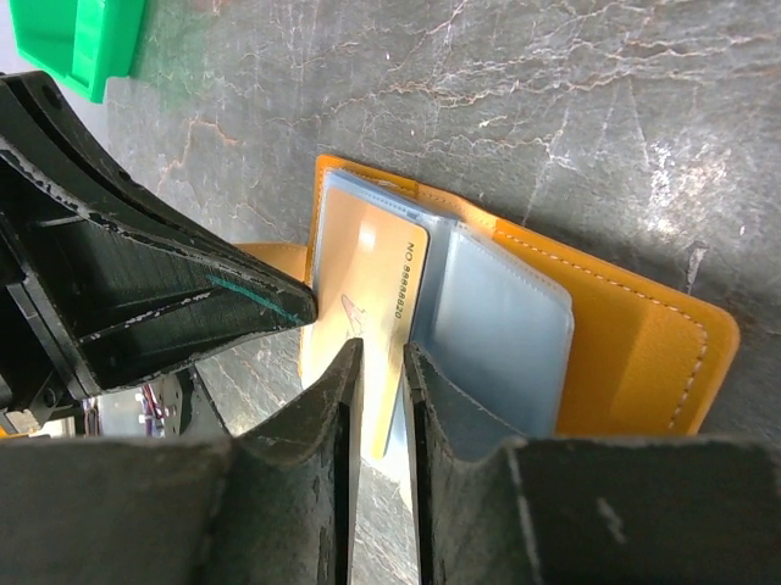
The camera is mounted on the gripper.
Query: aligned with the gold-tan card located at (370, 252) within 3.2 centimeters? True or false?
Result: True
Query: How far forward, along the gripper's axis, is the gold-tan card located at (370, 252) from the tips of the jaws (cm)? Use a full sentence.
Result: Projected onto the approach axis, the distance from the fingertips to the gold-tan card located at (370, 252) comes to 2.9 centimeters.
